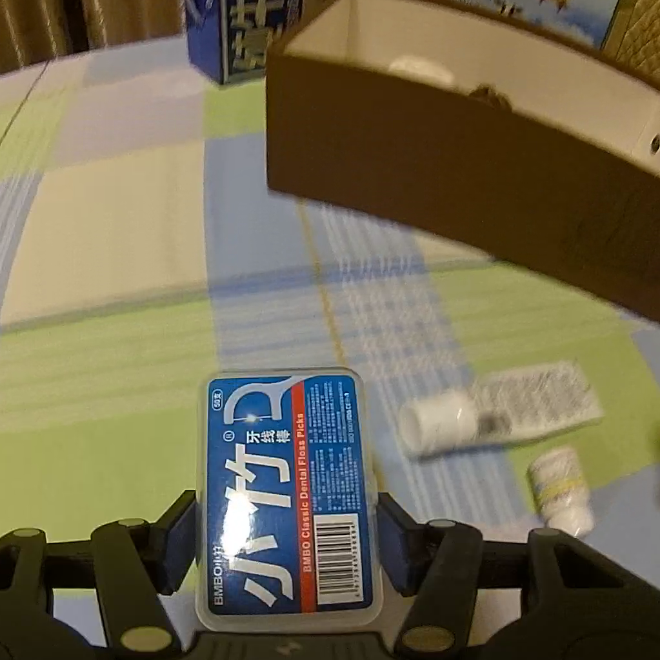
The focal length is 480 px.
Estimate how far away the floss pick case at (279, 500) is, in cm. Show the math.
True span: about 4.8 cm
Endpoints: (199, 503), (368, 498)
Span in pixels = sqrt((368 - 199)^2 + (503 - 498)^2) = 169 px
Depth = focal length * true span / span in pixels = 480 * 4.8 / 169 = 13.6 cm
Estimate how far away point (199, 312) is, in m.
0.288
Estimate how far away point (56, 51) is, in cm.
106.9
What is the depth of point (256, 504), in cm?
13.2
